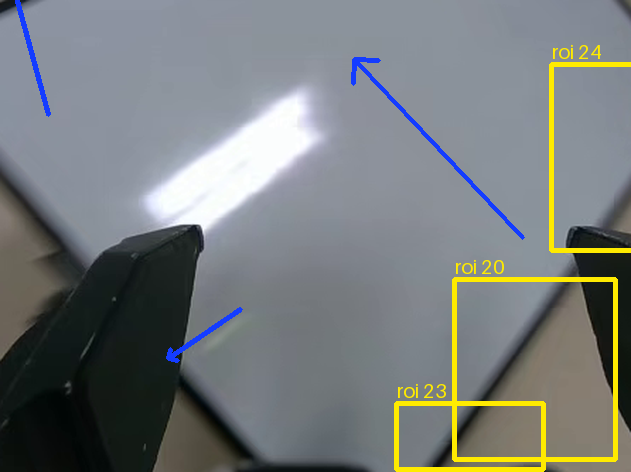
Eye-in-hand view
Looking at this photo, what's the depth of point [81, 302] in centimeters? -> 7
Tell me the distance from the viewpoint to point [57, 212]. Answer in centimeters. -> 15
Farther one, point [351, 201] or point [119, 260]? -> point [351, 201]
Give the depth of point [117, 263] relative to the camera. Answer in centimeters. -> 8
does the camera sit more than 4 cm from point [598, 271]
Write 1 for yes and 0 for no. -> 1
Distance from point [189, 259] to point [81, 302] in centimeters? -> 3
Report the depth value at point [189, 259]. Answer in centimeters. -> 10
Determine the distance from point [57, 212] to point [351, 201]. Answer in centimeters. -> 9
